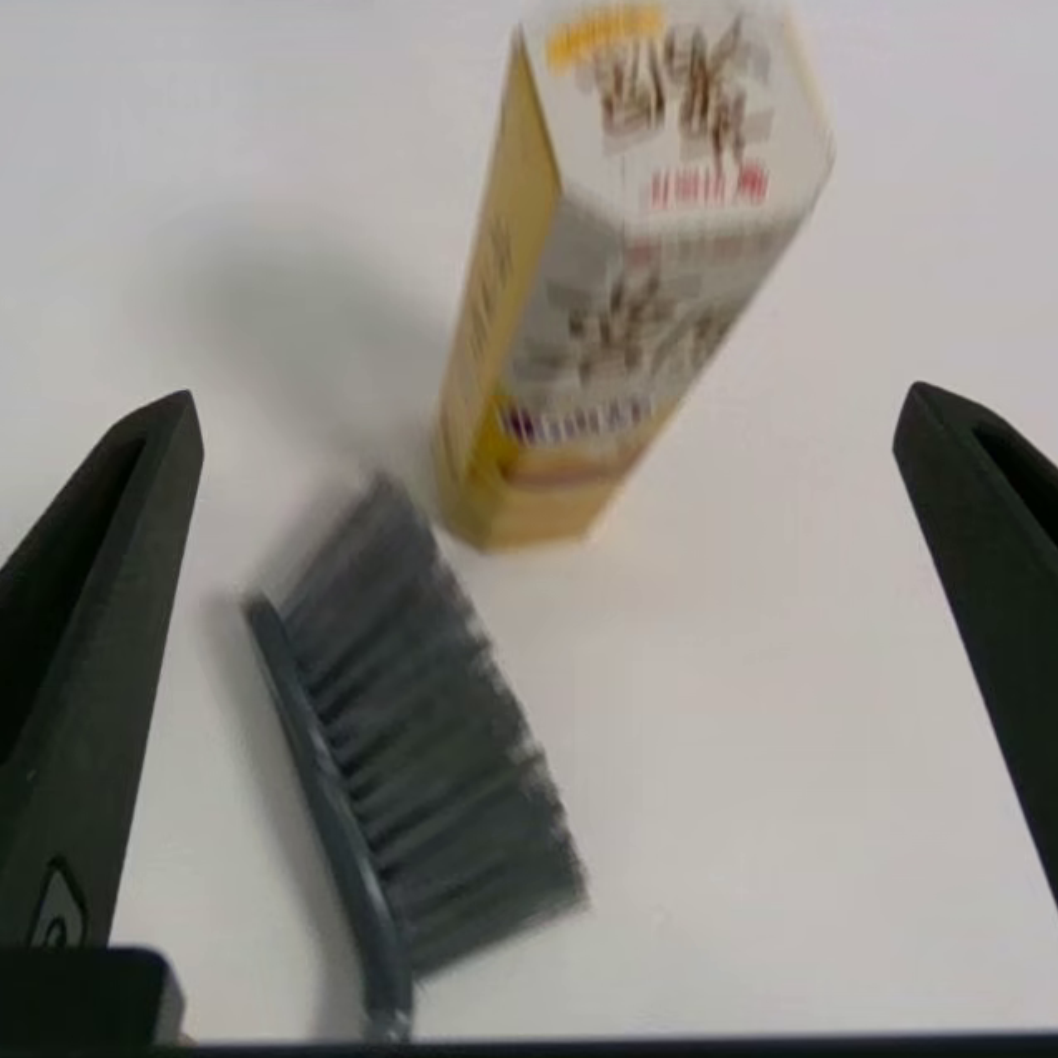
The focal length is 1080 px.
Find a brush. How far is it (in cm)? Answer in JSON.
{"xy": [432, 796], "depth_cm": 33.6}
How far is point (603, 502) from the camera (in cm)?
37.6
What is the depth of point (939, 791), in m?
0.392
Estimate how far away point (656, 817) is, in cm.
37.8
